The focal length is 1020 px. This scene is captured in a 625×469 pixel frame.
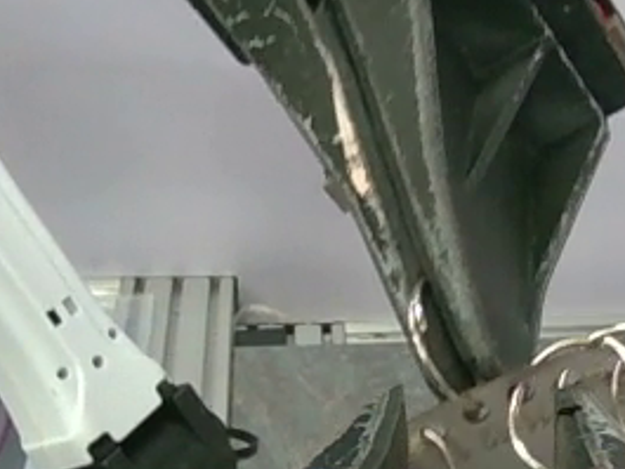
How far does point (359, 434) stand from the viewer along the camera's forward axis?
0.401 ft

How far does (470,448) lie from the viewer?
0.533 ft

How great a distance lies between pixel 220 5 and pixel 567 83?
7.1 centimetres

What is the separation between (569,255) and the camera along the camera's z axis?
864mm

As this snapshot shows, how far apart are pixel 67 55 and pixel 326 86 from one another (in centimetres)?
61.0

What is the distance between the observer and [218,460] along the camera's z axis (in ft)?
1.781

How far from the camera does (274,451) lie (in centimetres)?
71.2

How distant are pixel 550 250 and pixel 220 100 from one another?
610 millimetres

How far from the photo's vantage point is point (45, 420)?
504 mm

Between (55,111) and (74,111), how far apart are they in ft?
0.043

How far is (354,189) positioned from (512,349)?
0.039 m

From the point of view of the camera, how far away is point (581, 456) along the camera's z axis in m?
0.110

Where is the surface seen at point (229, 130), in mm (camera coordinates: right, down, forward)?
(-57, -77, 793)

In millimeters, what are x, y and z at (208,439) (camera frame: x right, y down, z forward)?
(-52, 108, 544)

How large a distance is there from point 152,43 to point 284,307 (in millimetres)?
246

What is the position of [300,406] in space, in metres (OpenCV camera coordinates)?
(-0.006, 0.126, 0.750)

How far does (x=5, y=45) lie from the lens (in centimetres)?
76.0

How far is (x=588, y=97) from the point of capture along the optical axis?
210mm

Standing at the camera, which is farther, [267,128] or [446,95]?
[267,128]
